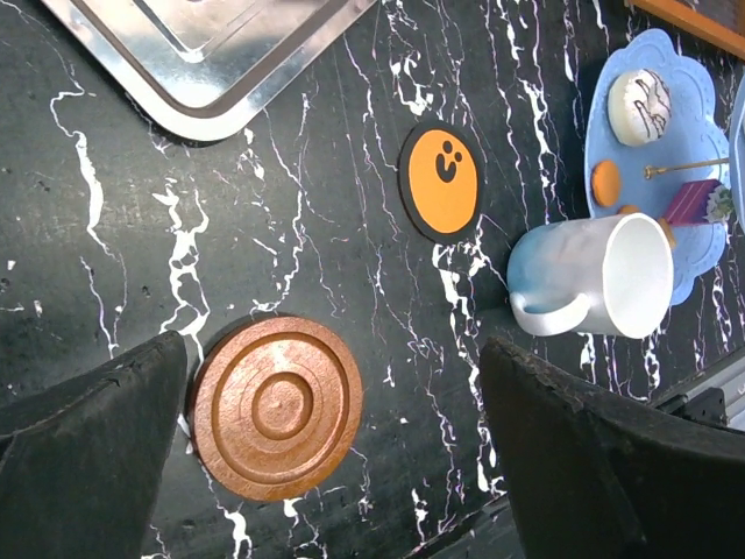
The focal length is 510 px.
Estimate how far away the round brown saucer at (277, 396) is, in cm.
30.0
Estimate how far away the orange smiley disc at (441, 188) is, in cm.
37.9
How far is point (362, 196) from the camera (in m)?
0.339
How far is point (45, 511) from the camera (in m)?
0.077
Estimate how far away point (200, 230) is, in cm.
28.5
